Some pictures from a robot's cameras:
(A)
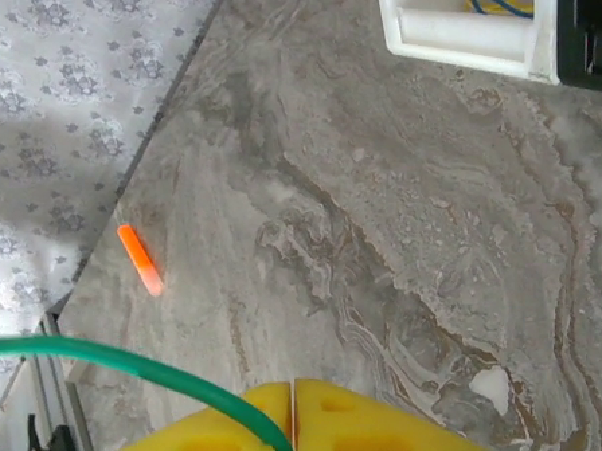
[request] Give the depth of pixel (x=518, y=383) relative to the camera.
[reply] 243 mm
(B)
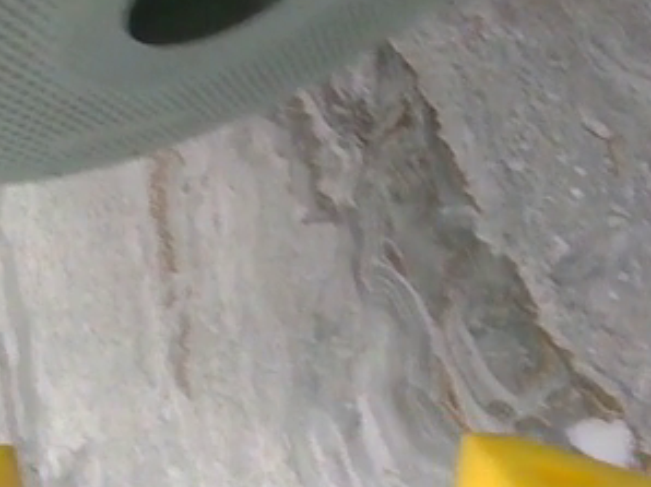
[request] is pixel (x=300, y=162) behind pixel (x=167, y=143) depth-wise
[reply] yes
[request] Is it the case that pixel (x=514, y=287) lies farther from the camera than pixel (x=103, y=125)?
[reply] yes
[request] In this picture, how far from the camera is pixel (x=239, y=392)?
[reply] 352 mm
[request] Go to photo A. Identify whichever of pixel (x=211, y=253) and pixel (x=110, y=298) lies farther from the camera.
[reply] pixel (x=110, y=298)
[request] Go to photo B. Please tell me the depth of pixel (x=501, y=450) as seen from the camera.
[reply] 90 mm
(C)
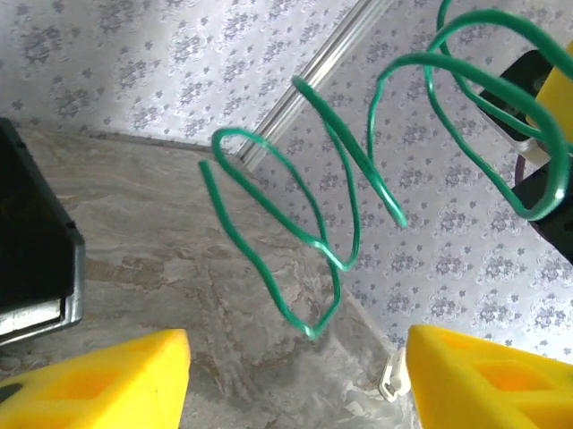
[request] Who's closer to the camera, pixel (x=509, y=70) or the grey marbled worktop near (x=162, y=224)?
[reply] pixel (x=509, y=70)
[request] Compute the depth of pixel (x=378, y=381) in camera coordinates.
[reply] 539 mm
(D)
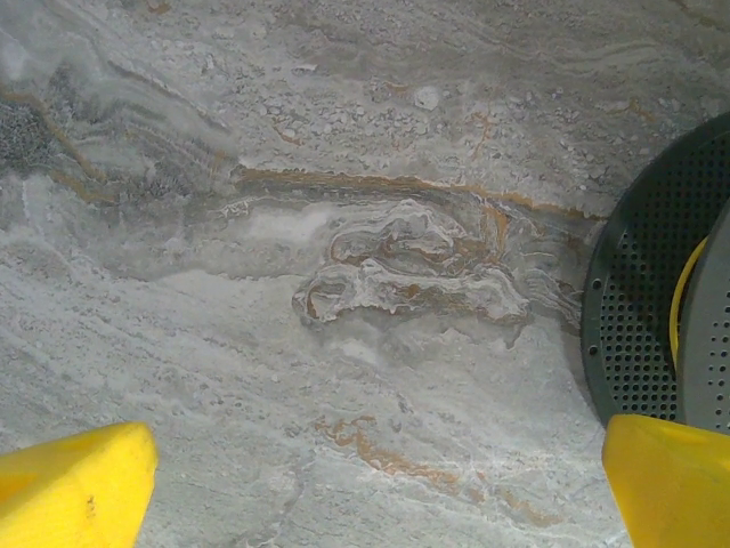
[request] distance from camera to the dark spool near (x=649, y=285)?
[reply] 199 mm
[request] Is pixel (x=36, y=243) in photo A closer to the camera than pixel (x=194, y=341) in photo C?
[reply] no
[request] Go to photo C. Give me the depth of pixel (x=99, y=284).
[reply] 338 mm
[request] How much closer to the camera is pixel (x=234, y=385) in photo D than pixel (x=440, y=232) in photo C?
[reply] 482 mm
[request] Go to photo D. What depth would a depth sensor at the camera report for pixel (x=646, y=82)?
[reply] 195 mm
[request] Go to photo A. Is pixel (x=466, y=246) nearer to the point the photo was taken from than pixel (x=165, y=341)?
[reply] yes
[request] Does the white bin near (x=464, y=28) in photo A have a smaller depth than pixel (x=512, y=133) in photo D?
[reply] no
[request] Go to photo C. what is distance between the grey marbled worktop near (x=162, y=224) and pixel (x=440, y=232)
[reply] 514 mm
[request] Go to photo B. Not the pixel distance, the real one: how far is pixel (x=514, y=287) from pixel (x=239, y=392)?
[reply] 119 mm
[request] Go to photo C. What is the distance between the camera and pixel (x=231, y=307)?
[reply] 440 mm
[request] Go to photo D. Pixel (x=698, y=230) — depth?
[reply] 197 mm
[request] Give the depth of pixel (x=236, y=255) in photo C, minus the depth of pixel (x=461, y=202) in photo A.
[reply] 229 mm
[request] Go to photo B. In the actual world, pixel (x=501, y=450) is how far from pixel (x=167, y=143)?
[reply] 195 mm
